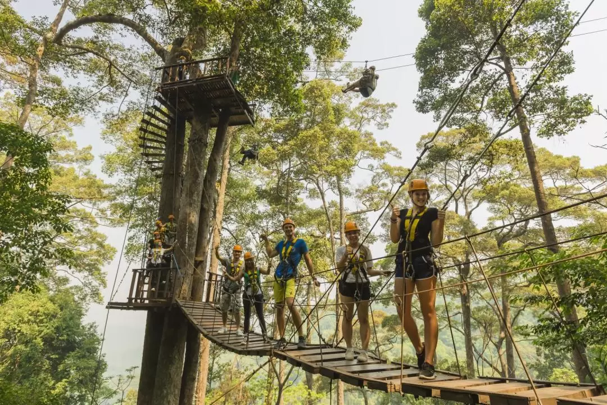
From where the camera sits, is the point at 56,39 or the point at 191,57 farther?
the point at 56,39

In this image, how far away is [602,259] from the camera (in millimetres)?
3986

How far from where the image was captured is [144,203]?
48.0 feet

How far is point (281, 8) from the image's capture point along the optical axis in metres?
7.64

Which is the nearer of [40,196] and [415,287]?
[415,287]

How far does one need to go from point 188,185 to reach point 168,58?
3.63m

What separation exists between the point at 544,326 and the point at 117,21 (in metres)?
11.9

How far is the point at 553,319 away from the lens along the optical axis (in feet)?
15.4

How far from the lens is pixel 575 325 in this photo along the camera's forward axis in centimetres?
446

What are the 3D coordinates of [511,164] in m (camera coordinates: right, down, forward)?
(9.80, -1.79, 14.50)

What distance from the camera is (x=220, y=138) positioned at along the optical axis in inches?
310

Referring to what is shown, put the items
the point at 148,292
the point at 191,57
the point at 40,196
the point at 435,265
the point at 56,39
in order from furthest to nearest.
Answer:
1. the point at 56,39
2. the point at 191,57
3. the point at 40,196
4. the point at 148,292
5. the point at 435,265

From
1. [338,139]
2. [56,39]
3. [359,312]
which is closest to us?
[359,312]

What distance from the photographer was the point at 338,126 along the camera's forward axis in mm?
16141

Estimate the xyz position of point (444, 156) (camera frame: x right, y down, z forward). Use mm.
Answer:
(5139, -1672, 11242)

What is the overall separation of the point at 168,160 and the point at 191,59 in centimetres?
274

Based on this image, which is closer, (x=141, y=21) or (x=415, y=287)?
(x=415, y=287)

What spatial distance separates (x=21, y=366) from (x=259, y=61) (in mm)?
18571

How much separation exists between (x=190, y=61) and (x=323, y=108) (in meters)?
8.04

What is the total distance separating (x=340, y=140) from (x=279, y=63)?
22.0 ft

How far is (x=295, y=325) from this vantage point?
4.02 m

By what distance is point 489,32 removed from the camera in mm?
9906

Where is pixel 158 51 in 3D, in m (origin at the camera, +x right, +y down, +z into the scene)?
(-4.02, -4.18, 8.52)
